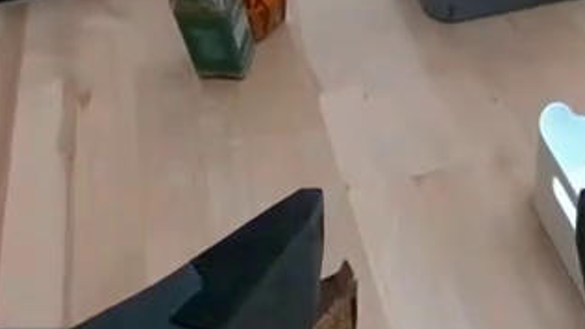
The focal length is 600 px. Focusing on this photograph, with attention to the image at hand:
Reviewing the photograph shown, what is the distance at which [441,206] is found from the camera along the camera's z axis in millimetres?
408

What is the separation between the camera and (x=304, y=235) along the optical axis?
3.53 inches

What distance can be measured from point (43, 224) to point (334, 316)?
0.851ft

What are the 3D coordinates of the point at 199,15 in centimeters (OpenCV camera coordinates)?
(-6.7, -11.0, 45.1)

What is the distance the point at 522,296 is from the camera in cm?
36.3

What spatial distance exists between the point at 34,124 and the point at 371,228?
28.3 centimetres

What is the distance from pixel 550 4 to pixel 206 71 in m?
0.308

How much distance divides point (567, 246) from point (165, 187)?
0.914 feet

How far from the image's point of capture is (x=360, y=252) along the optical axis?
39.9 cm

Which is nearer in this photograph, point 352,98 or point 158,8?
point 352,98

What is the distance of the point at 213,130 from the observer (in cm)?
47.9

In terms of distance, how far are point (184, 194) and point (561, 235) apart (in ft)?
0.850

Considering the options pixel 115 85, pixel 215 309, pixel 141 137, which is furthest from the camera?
pixel 115 85

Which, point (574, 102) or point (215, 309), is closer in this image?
point (215, 309)

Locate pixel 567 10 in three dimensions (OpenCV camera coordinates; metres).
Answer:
(0.245, -0.138, 0.496)

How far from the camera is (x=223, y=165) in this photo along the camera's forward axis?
45.8 centimetres

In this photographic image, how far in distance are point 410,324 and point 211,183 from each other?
0.569 feet

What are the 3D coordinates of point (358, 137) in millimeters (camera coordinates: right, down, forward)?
(51, -21, 453)

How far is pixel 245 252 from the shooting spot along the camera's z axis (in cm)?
8.1

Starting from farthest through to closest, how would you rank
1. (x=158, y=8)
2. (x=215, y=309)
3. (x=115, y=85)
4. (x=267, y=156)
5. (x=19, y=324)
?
(x=158, y=8), (x=115, y=85), (x=267, y=156), (x=19, y=324), (x=215, y=309)

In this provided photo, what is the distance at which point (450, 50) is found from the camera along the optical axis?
489 millimetres

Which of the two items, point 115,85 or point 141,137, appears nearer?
point 141,137

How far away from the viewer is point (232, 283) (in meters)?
0.072
